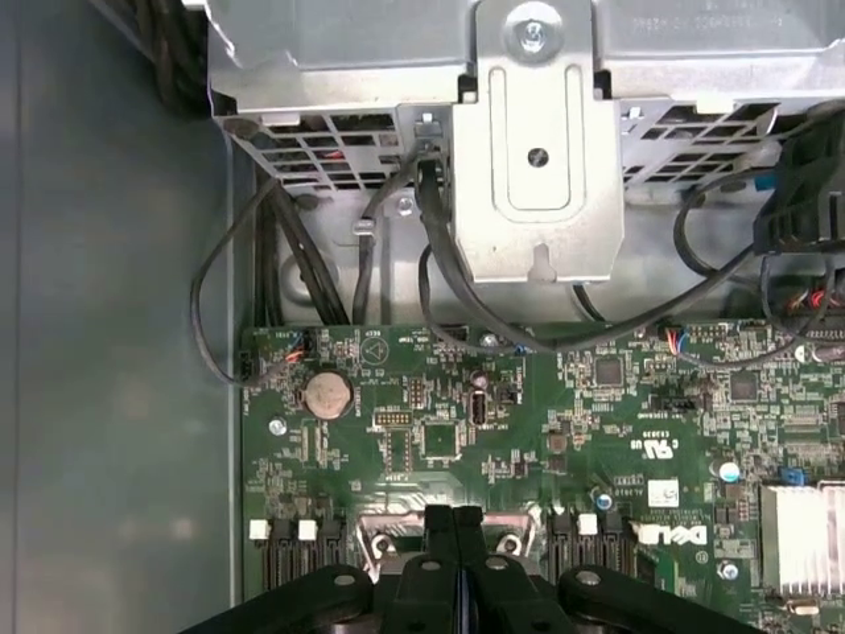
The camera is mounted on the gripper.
Operator: Which is further into the scene, the coin battery or the metal drive cage?
Robot: The coin battery
Operator: Tell me the width of the coin battery in the real world. A rough figure will do. Write numbers in words.
Robot: Two centimetres
Operator: What's the length of the vector from the metal drive cage at (541, 118) to the coin battery at (328, 392)? A rough figure will do. Write numbers in words.
Robot: Fourteen centimetres
